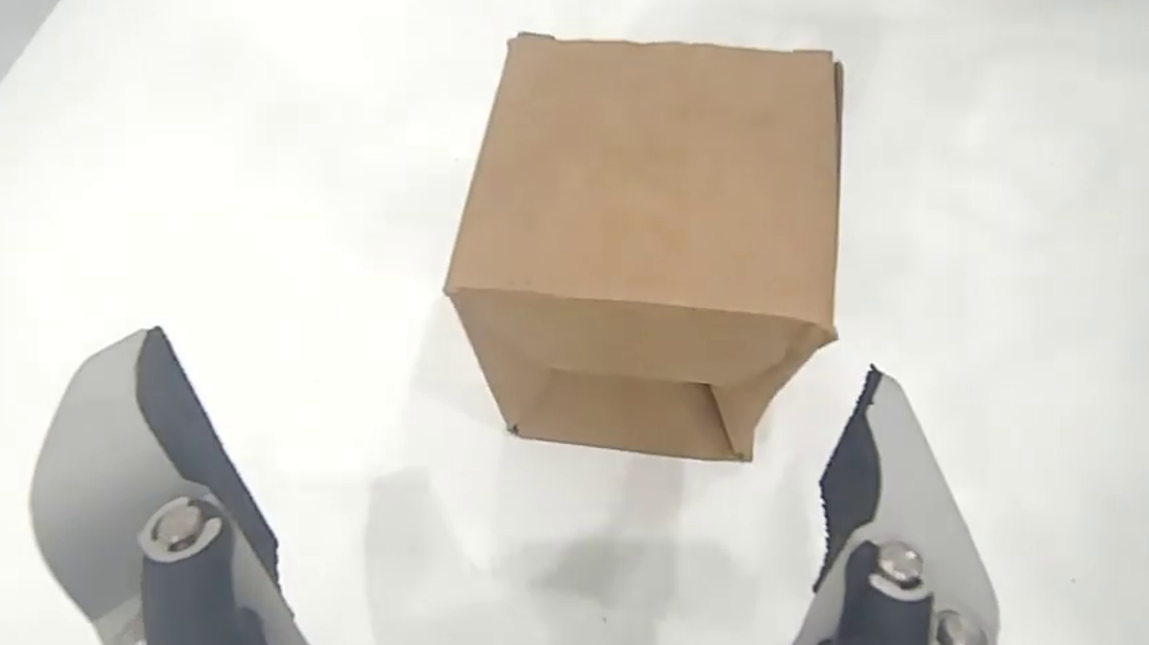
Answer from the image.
the cardboard at column 642, row 278 real width:
3 inches
the cardboard at column 642, row 278 real-world length:
4 inches
depth at the cardboard at column 642, row 278:
5 inches
